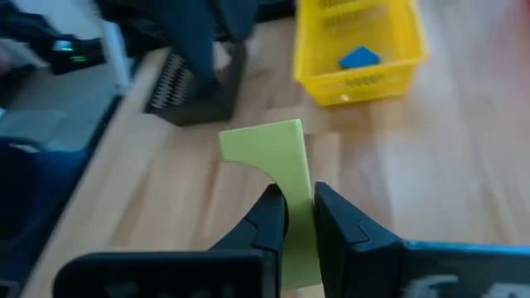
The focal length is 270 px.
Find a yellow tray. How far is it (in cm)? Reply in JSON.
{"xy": [358, 87], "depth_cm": 26.0}
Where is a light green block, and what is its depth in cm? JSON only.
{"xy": [269, 149], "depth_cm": 9.3}
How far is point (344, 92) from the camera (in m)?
0.269
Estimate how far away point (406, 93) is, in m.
0.272
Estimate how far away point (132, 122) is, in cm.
41.7
